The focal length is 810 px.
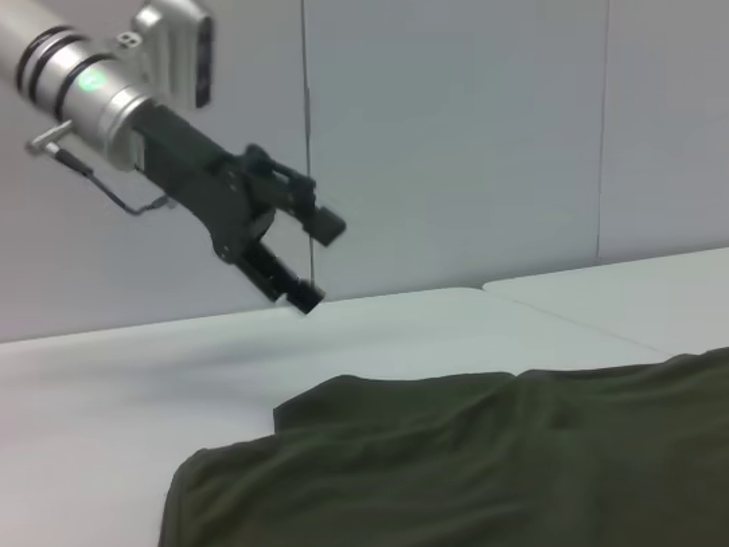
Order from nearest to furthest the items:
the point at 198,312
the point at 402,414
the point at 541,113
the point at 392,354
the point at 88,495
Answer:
the point at 88,495, the point at 402,414, the point at 392,354, the point at 198,312, the point at 541,113

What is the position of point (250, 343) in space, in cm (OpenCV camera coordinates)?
(-10.4, 6.4, 75.1)

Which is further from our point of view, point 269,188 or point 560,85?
point 560,85

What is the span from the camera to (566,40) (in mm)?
970

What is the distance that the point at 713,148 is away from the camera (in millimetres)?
1104

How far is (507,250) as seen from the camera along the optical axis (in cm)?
99.6

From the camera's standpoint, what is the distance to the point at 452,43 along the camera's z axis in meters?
0.905

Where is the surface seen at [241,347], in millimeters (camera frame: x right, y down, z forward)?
(-111, 67, 737)

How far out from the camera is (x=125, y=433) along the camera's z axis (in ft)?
1.817

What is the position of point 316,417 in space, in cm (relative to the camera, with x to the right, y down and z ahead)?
(-3.2, 9.7, 54.9)

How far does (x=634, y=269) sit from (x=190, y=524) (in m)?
0.751

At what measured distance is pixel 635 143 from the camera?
1047mm

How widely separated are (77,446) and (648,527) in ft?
1.153

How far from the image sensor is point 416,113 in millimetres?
904

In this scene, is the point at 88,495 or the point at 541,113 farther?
the point at 541,113

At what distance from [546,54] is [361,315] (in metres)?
0.393

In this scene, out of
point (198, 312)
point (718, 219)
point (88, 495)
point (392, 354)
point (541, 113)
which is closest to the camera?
point (88, 495)

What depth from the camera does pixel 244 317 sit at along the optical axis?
83.7 cm

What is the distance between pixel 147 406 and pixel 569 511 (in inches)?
12.79

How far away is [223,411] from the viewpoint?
1.930 ft

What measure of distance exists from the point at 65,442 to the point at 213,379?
136 millimetres

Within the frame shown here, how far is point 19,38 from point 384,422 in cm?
35.2

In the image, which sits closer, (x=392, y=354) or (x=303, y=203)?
(x=303, y=203)
